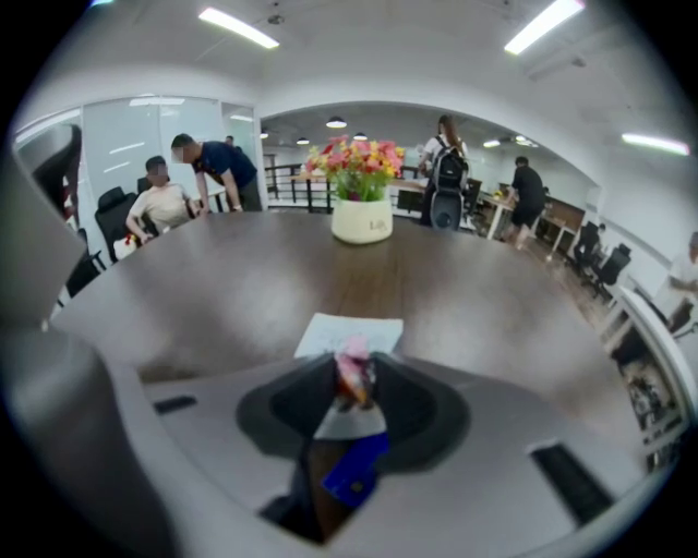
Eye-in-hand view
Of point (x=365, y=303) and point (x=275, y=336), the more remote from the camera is point (x=365, y=303).
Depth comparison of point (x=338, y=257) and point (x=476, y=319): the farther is point (x=338, y=257).
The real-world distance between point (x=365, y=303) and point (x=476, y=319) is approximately 134 millimetres.
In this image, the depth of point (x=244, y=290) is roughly 201 millimetres.
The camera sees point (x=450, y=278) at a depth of 234 millimetres.
